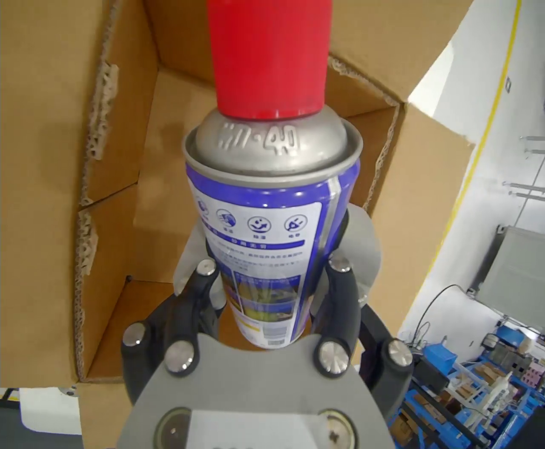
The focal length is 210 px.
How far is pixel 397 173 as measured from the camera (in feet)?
0.643

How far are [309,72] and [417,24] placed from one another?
0.566ft

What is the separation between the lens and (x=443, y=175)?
0.216 meters

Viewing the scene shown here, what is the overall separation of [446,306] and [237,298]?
3175 millimetres

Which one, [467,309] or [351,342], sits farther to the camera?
[467,309]

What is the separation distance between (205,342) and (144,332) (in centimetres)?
2.8

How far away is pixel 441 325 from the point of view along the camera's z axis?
2.348 meters

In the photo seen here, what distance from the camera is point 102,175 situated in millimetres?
140

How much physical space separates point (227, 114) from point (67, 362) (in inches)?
8.22

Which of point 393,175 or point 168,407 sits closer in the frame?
point 168,407

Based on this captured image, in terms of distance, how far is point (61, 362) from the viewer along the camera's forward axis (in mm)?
135

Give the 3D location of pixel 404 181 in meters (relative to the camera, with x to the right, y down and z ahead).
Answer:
(0.140, -0.038, 0.201)

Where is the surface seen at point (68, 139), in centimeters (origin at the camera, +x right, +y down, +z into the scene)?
(-11.0, -4.4, 10.5)

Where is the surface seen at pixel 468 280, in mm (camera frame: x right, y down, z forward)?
(2450, 746, 2281)

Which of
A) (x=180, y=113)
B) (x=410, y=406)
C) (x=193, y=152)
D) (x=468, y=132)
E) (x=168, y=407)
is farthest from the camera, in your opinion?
(x=410, y=406)

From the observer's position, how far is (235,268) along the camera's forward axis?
8.6cm

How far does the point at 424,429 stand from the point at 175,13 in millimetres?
3183

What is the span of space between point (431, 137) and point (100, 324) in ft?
1.221

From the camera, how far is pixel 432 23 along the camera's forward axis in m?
0.137

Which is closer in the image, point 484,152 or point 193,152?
point 193,152

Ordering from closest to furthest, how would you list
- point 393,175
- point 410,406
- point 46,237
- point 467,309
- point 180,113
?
point 46,237
point 393,175
point 180,113
point 410,406
point 467,309

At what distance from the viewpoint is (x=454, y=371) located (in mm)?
2405

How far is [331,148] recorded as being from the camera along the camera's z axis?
0.202 feet
